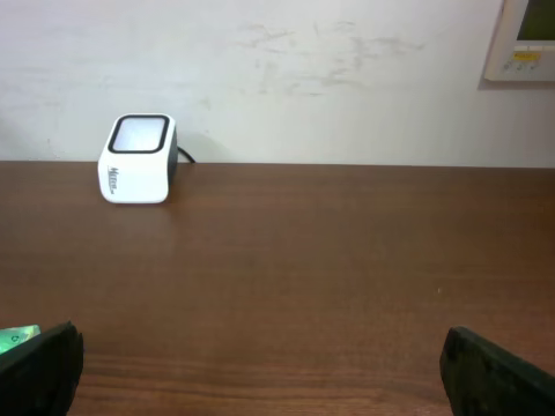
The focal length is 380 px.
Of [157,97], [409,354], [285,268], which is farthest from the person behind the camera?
[157,97]

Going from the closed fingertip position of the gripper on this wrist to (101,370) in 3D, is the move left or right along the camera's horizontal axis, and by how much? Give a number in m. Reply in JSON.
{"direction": "left", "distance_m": 0.128}

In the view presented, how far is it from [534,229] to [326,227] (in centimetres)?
25.7

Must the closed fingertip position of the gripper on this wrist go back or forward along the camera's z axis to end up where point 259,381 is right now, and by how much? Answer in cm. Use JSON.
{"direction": "forward", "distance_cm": 17.7}

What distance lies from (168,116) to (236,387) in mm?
403

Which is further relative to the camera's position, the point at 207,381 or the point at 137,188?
the point at 137,188

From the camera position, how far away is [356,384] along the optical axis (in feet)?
0.900

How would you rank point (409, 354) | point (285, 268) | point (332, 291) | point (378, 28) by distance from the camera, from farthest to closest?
point (378, 28)
point (285, 268)
point (332, 291)
point (409, 354)

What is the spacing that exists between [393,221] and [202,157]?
0.320 meters

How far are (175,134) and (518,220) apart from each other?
18.68 inches

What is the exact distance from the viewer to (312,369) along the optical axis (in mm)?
284

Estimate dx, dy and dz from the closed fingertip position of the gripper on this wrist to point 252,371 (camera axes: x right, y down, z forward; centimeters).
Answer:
(-1.4, 8.8, 18.5)

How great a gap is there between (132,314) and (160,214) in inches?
6.91

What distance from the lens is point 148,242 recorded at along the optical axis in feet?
1.380

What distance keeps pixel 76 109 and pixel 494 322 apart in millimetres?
613

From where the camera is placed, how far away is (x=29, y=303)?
33.0cm

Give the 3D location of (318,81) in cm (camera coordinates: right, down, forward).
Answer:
(6.0, -18.9, 56.1)

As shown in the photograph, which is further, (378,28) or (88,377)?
(378,28)

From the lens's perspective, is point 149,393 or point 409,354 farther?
point 409,354

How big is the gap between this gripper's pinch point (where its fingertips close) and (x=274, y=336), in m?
0.226

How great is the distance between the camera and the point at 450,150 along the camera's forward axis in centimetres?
62.4

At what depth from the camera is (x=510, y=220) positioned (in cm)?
49.0

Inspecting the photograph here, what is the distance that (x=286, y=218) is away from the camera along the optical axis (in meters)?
0.474

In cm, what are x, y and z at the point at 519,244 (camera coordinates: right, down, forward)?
(27.9, 4.2, 44.3)

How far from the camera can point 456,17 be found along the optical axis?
521 millimetres

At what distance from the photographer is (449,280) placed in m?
0.381

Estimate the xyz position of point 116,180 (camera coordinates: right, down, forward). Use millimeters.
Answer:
(-208, -35, 473)
